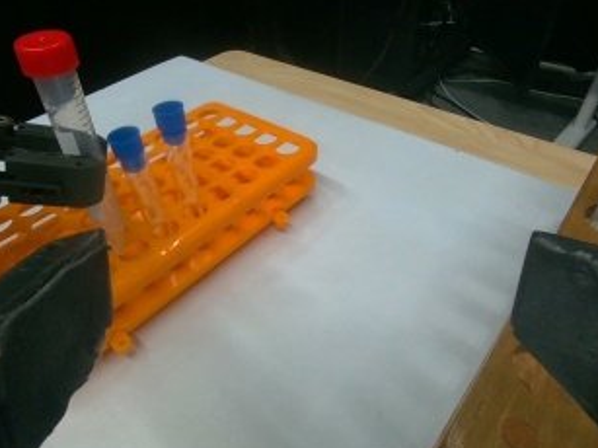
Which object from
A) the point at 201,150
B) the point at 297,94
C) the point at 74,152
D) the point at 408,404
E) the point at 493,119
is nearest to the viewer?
the point at 74,152

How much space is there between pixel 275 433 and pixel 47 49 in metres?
0.20

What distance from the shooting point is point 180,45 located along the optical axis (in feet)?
4.42

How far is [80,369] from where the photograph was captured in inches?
2.90

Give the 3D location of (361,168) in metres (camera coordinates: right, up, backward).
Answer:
(0.053, 0.048, -0.372)

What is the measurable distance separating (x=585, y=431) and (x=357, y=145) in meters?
0.30

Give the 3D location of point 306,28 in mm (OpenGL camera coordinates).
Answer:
(25, 695, -1501)

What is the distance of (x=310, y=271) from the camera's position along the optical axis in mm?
287

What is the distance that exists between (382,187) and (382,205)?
2.2 cm

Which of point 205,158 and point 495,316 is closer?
point 495,316

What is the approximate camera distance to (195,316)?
26.1 centimetres

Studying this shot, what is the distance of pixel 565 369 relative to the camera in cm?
8.0

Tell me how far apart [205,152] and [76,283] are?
253 millimetres

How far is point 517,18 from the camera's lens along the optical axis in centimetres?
156.0

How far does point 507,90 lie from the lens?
181.4 centimetres

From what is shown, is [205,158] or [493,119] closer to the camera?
[205,158]

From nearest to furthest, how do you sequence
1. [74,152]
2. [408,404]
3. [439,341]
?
[74,152]
[408,404]
[439,341]

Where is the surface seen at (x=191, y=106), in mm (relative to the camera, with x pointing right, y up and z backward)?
(-121, 133, -469)

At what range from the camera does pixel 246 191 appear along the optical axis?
27.4 cm

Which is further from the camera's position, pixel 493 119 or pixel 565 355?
pixel 493 119

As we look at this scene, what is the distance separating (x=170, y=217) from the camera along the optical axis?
0.26m

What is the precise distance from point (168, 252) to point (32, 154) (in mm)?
89

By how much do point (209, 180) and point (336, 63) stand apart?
1.39 m
